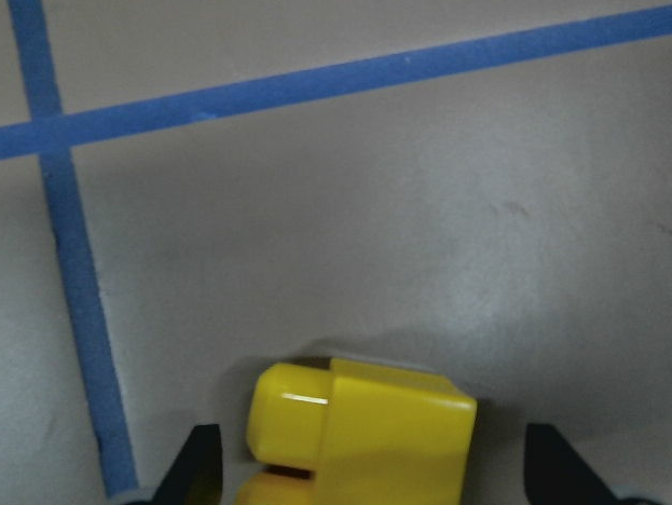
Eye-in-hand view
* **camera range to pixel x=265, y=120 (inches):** 6.3
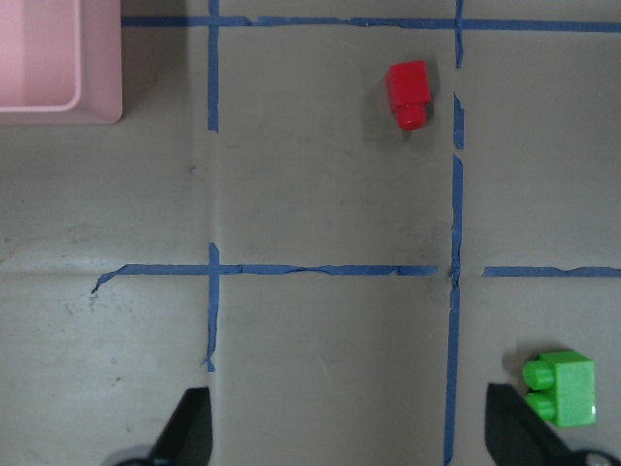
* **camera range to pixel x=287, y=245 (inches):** 17.4
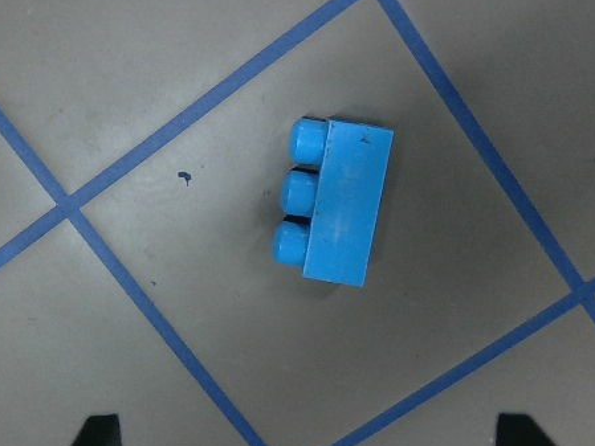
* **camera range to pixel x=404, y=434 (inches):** 16.9
